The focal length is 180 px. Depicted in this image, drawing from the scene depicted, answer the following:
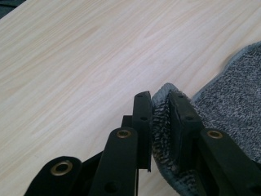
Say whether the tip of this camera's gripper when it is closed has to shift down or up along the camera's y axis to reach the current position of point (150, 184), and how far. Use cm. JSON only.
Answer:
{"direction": "down", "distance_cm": 8.0}

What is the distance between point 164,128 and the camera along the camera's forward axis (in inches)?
3.80

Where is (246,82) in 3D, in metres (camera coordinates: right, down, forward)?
(0.127, -0.017, 0.184)

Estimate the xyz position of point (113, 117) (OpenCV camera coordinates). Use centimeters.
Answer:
(-1.9, 2.3, 20.3)

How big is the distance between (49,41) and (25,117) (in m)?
0.104

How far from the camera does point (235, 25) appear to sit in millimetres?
201

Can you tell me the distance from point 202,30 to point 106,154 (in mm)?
201

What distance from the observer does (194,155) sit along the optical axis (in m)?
0.077

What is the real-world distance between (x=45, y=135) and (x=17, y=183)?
60 millimetres

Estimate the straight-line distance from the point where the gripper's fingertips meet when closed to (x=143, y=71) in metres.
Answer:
0.105

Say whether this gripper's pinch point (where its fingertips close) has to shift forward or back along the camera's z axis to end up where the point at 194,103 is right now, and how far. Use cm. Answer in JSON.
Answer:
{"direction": "forward", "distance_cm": 7.6}

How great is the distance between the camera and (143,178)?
18.2 centimetres

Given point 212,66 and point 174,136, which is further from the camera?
point 212,66

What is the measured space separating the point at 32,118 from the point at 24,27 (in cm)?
13.4

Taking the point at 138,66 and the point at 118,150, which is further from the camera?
the point at 138,66

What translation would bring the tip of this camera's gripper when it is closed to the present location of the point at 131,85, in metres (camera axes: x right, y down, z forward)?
(-0.016, -0.022, 0.096)

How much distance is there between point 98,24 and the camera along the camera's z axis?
0.782ft

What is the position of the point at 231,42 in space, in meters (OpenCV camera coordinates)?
(0.118, -0.064, 0.197)

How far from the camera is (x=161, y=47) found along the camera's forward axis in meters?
0.213

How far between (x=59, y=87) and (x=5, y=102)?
0.075 m

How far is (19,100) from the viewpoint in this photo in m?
0.233

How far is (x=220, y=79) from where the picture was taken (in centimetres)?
19.0

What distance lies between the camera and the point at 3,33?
0.265 m

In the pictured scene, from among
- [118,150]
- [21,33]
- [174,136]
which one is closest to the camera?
[118,150]

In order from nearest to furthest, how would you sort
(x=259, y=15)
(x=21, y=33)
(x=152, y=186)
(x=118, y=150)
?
(x=118, y=150) < (x=152, y=186) < (x=259, y=15) < (x=21, y=33)

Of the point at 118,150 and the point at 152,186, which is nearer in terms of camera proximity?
the point at 118,150

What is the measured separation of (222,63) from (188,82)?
44 millimetres
